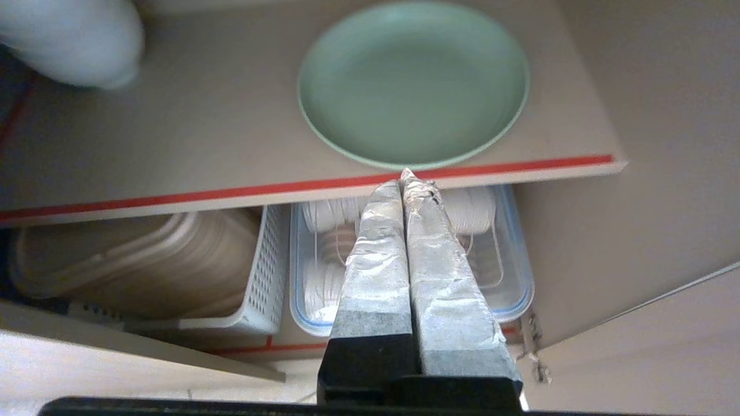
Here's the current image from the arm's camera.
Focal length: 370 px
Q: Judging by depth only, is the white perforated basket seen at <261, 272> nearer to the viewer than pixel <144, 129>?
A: no
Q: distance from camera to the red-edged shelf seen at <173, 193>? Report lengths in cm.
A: approximately 32.8 cm
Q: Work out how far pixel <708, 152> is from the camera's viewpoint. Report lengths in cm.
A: approximately 22.5 cm
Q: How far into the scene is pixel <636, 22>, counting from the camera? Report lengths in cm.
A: approximately 27.4 cm
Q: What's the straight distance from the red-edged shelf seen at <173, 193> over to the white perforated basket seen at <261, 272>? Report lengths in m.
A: approximately 0.256 m
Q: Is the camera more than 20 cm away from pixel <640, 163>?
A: yes
